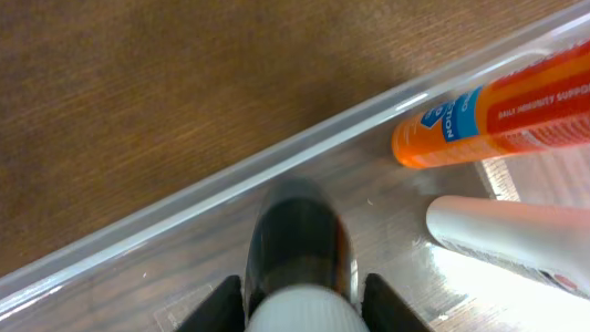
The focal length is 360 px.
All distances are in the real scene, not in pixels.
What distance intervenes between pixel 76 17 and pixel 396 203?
0.621ft

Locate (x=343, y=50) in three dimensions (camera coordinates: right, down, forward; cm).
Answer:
(2.7, -6.3, 19.6)

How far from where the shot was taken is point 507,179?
0.207m

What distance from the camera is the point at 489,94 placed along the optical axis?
127 millimetres

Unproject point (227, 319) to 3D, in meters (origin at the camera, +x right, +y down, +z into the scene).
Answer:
(-0.014, 0.032, 0.076)

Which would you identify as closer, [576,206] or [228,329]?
[228,329]

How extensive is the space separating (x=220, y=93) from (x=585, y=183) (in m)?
0.225

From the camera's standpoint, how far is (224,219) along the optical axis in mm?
184

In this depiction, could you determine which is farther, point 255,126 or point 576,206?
point 576,206

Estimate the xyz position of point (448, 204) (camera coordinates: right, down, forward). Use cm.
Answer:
(7.8, 1.9, 18.0)

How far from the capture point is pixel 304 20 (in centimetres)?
19.4

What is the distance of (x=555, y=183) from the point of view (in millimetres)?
212

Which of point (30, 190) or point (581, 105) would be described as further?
point (30, 190)

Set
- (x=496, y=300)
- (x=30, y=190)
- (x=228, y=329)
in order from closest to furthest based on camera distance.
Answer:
1. (x=228, y=329)
2. (x=30, y=190)
3. (x=496, y=300)

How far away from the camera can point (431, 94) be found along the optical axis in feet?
0.663

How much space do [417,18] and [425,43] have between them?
0.015 m

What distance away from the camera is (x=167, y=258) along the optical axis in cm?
17.9

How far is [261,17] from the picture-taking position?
19.1cm

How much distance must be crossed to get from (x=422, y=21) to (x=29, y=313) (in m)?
0.251

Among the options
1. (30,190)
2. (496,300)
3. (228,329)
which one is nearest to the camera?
(228,329)

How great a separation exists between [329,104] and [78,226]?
139mm

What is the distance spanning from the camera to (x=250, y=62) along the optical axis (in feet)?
0.621

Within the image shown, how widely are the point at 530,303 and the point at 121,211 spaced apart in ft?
0.770
